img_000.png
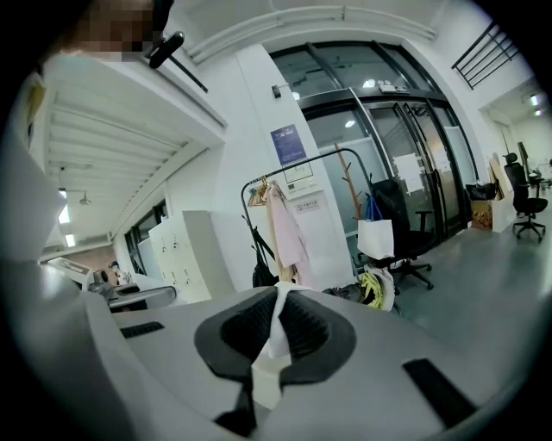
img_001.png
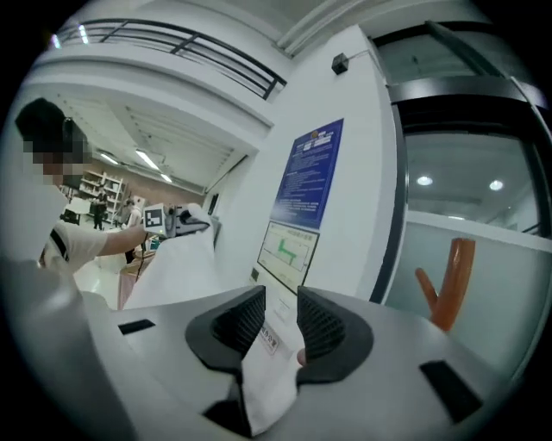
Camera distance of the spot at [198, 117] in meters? The photo places the spot at [198, 117] at a depth of 0.81 meters.
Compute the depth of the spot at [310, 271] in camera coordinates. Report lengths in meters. The camera sees the spot at [310, 271] at a depth of 0.38 meters.
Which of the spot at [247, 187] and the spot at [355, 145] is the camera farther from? Comparing how far the spot at [247, 187] and the spot at [355, 145] are from the camera, the farther is the spot at [247, 187].
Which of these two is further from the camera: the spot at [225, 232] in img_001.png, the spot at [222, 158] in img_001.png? Of the two, the spot at [225, 232] in img_001.png and the spot at [222, 158] in img_001.png, the farther is the spot at [222, 158] in img_001.png.
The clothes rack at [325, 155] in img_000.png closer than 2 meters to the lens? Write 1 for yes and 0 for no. 1
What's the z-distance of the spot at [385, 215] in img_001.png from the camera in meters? The distance between the lens and the spot at [385, 215] in img_001.png is 0.26 meters.
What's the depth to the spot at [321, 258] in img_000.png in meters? The spot at [321, 258] in img_000.png is at a depth of 1.44 meters.
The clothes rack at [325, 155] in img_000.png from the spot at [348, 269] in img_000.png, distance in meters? The distance separating the clothes rack at [325, 155] in img_000.png and the spot at [348, 269] in img_000.png is roughly 1.25 meters.
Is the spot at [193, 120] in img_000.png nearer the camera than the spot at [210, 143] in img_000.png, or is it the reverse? Of the spot at [210, 143] in img_000.png and the spot at [193, 120] in img_000.png, the one nearer the lens is the spot at [193, 120] in img_000.png.
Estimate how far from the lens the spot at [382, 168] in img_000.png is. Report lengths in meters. The range from the camera to the spot at [382, 168] in img_000.png is 1.48 meters.
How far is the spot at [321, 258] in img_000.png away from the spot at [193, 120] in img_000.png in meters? Measured in 3D, the distance from the spot at [321, 258] in img_000.png to the spot at [193, 120] in img_000.png is 2.04 meters.
